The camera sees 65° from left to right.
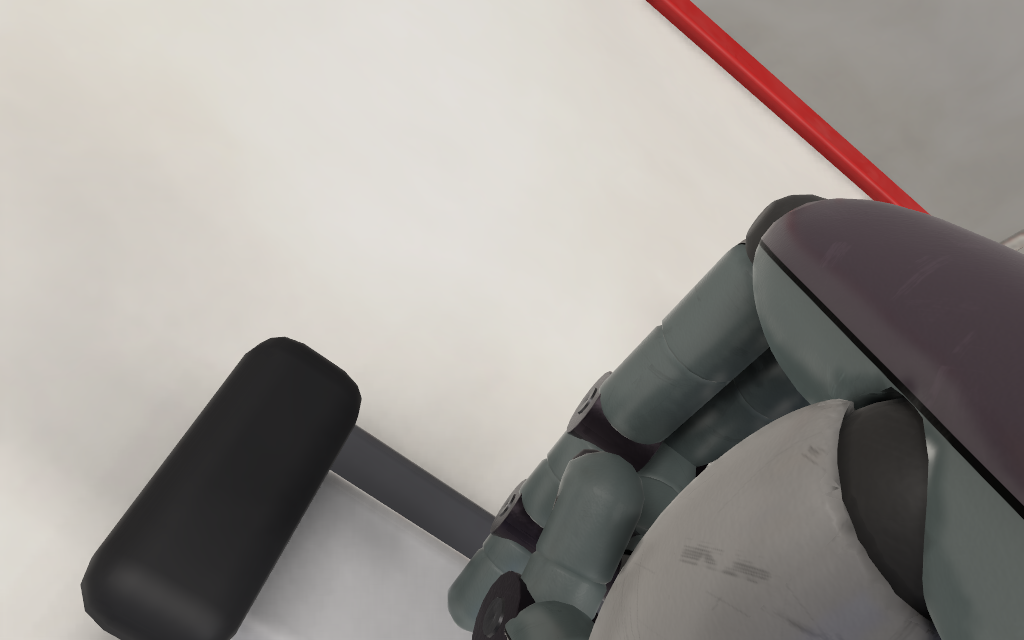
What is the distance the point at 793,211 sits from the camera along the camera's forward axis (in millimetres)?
121

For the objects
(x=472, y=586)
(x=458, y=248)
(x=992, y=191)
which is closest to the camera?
(x=472, y=586)

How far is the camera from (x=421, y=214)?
15.67 inches

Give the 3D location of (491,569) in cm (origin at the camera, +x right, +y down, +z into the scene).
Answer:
(-0.4, 5.4, 17.4)

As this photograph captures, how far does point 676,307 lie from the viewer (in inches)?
5.72

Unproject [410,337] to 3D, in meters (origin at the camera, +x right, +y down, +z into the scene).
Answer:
(-0.045, 0.008, 0.357)

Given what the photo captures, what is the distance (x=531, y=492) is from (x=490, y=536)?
0.016 meters

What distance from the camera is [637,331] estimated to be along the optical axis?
1.463 ft

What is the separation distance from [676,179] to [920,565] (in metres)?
0.493

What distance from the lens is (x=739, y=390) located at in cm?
15.4

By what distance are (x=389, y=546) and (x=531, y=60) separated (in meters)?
0.387

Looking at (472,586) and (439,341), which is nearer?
(472,586)

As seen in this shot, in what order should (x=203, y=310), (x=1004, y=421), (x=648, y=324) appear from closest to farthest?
(x=1004, y=421) < (x=203, y=310) < (x=648, y=324)

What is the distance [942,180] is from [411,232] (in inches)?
109.36

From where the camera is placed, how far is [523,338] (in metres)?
0.395

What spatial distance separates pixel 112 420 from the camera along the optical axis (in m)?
0.271

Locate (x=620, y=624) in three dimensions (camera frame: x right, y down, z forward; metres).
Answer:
(0.012, 0.035, 0.092)

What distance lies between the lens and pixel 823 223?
0.110m

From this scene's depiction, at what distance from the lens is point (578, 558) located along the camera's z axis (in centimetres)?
13.7

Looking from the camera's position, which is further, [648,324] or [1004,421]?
[648,324]

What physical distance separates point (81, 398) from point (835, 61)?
8.813ft

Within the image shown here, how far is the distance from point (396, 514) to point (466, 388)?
0.480 feet
